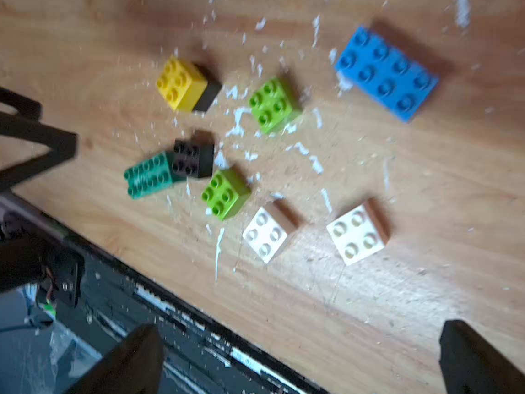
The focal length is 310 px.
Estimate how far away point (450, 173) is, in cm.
20.9
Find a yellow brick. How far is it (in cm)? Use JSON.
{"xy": [182, 84], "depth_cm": 25.8}
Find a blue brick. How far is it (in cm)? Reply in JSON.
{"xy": [393, 79], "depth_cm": 20.2}
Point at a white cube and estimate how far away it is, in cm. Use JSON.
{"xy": [271, 227], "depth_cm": 25.4}
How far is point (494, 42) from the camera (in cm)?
19.4
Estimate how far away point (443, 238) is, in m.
0.21
